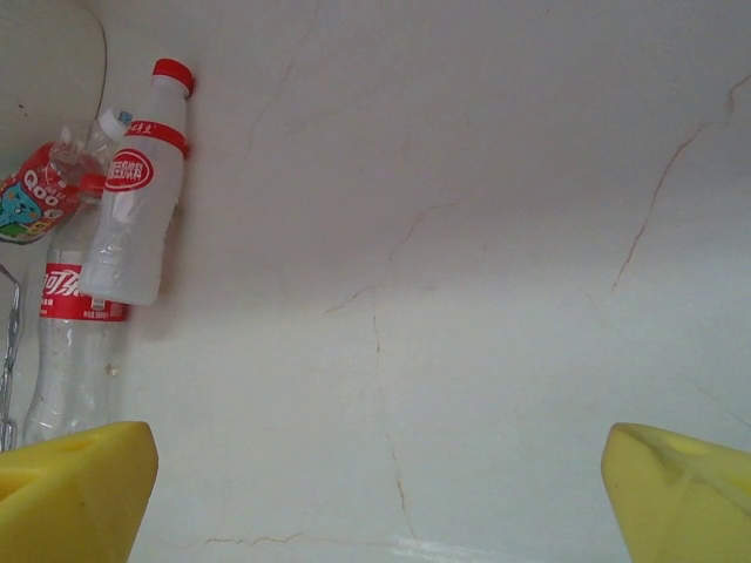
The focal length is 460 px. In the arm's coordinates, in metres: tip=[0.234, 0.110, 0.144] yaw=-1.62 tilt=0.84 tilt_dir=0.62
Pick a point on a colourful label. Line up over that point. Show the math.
Colourful label: pixel (63, 304)
Going straight down, the gripper lands at: (550, 398)
Gap right in the picture: about -0.365 m
Gap up in the picture: about 0.057 m
Picture right, in the arm's axes = (cos(yaw), sin(yaw)) = (cos(-1.62), sin(-1.62)) = (-0.049, -0.999)
Picture up, in the arm's axes = (-sin(yaw), cos(yaw)) = (0.999, -0.049)
Move = gap right * picture right + gap up * picture up = -0.365 * (-0.049, -0.999) + 0.057 * (0.999, -0.049) = (0.075, 0.362) m
Target = tip + move = (0.234, 0.110) + (0.075, 0.362) = (0.309, 0.472) m
Length of the move = sqrt(0.075^2 + 0.362^2) = 0.370 m
Lined up before moving (within 0.02 m)? 0.370 >= 0.02, so no
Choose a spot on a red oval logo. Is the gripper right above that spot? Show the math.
Red oval logo: pixel (132, 170)
Going straight down, the gripper lands at: (550, 398)
Gap right in the picture: about -0.284 m
Gap up in the picture: about 0.155 m
Picture right, in the arm's axes = (cos(yaw), sin(yaw)) = (cos(-1.62), sin(-1.62)) = (-0.049, -0.999)
Picture up, in the arm's axes = (-sin(yaw), cos(yaw)) = (0.999, -0.049)
Move = gap right * picture right + gap up * picture up = -0.284 * (-0.049, -0.999) + 0.155 * (0.999, -0.049) = (0.169, 0.276) m
Target = tip + move = (0.234, 0.110) + (0.169, 0.276) = (0.403, 0.386) m
Length of the move = sqrt(0.169^2 + 0.276^2) = 0.324 m
Lined up (within 0.02 m)? 0.324 >= 0.02, so no
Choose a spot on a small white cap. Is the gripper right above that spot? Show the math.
Small white cap: pixel (113, 128)
Going straight down, the gripper lands at: (550, 398)
Gap right in the picture: about -0.361 m
Gap up in the picture: about 0.219 m
Picture right, in the arm's axes = (cos(yaw), sin(yaw)) = (cos(-1.62), sin(-1.62)) = (-0.049, -0.999)
Picture up, in the arm's axes = (-sin(yaw), cos(yaw)) = (0.999, -0.049)
Move = gap right * picture right + gap up * picture up = -0.361 * (-0.049, -0.999) + 0.219 * (0.999, -0.049) = (0.236, 0.350) m
Target = tip + move = (0.234, 0.110) + (0.236, 0.350) = (0.470, 0.460) m
Length of the move = sqrt(0.236^2 + 0.350^2) = 0.422 m
Lined up (within 0.02 m)? 0.422 >= 0.02, so no
